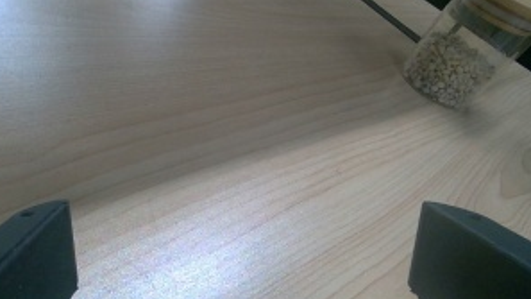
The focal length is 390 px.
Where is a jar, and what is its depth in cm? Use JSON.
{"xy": [474, 47], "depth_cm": 21.7}
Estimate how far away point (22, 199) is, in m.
0.110
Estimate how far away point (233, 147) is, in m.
0.152
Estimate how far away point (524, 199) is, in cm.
19.3
